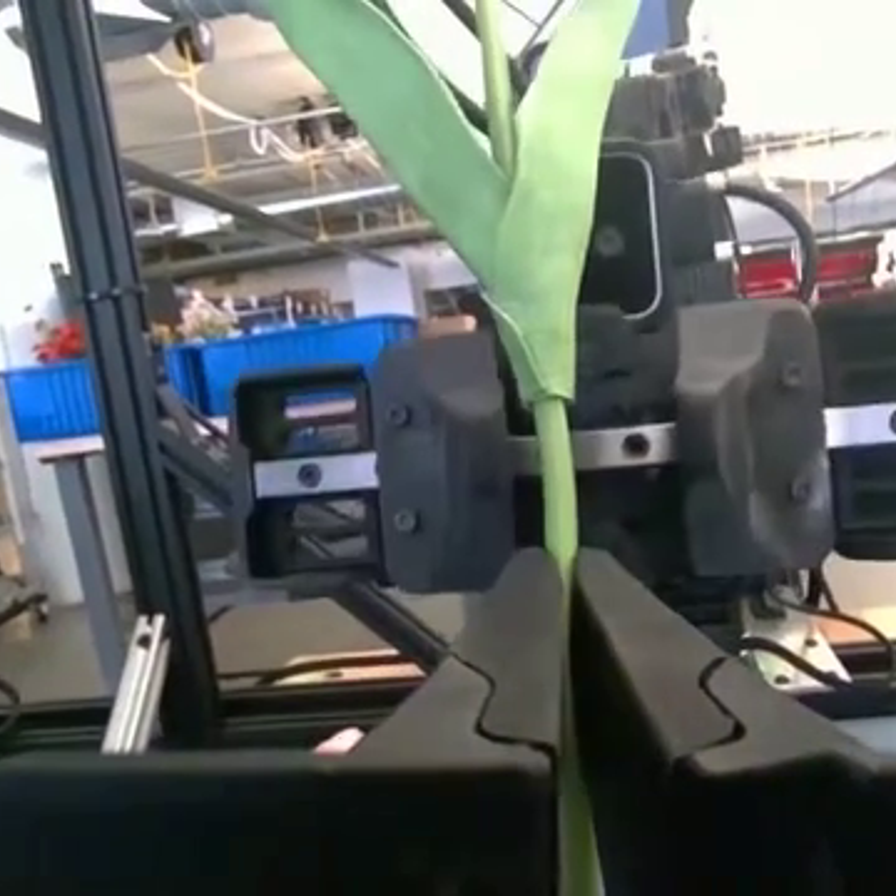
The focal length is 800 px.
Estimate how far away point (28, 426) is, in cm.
219.1
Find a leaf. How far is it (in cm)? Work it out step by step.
Location: (347, 41)
Edges: (373, 147), (447, 88)
Apparent size = sqrt((447 - 373)^2 + (147 - 88)^2) = 95 px
Physical size: about 1.2 cm
Distance from the camera = focal length * physical size / apparent size = 800 * 1.2 / 95 = 10.1 cm
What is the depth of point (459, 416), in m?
0.171
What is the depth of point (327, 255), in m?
4.722
